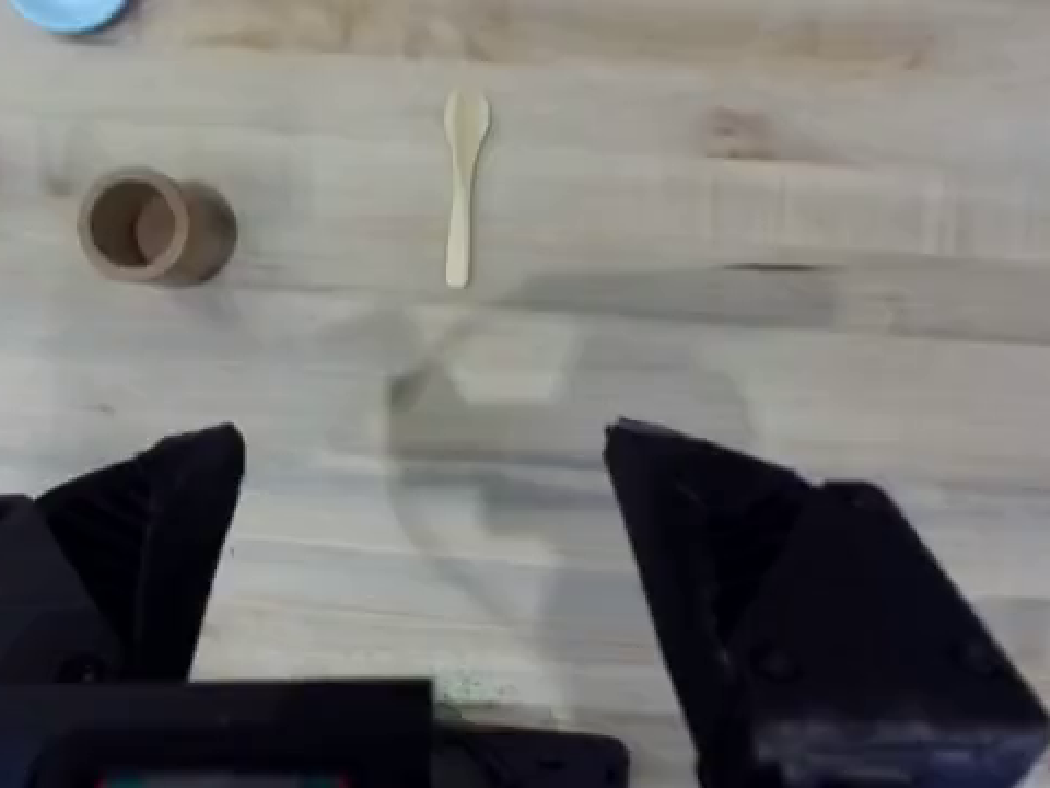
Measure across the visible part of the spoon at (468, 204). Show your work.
True span ≈ 10.9 cm
Edge pixels: (468, 90), (468, 287)
Apparent span = 287 - 90 = 197 px
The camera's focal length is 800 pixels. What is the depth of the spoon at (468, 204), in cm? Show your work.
Depth = focal length × true span / apparent span = 800 × 10.9 / 197 = 44.3 cm
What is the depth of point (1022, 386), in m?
0.44
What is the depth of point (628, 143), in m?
0.44
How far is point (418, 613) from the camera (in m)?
0.47
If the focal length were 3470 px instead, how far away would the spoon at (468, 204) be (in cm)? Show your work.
Depth = focal length × true span / apparent span = 3470 × 10.9 / 197 = 192.0 cm
